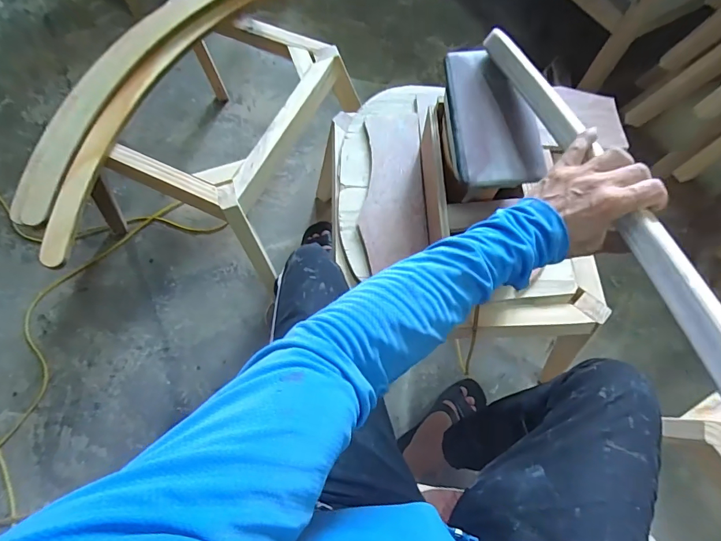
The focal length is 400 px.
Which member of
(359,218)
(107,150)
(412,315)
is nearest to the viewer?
(412,315)

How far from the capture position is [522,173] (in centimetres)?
51.5

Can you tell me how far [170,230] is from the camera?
119.6 centimetres

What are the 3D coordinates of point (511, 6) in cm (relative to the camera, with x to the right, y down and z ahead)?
(51.3, -89.6, 137.0)

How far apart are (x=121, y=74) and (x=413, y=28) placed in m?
1.077

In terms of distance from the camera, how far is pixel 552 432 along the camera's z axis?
0.523 metres

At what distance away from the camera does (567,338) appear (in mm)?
764

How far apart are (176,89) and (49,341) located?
3.309 feet

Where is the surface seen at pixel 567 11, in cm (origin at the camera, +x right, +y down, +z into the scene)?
(62.6, -78.4, 122.5)

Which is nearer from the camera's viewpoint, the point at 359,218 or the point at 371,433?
the point at 371,433

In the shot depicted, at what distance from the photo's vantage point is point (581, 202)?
0.383m

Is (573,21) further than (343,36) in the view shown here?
No

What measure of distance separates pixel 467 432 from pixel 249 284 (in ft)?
2.180

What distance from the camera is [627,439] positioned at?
0.496 metres

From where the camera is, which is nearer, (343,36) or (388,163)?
(388,163)

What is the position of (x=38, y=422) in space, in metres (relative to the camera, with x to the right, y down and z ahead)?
(-0.781, 0.368, 0.973)

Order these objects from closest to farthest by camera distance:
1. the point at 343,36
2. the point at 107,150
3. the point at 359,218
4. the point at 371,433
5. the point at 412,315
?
the point at 412,315 → the point at 371,433 → the point at 359,218 → the point at 107,150 → the point at 343,36

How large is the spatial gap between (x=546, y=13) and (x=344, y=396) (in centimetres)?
149.0

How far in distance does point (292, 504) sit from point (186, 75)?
68.36 inches

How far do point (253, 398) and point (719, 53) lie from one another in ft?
4.063

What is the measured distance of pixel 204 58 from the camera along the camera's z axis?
1.181 meters

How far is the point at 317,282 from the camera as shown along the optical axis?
0.545 meters

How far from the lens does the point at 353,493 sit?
46.1 centimetres
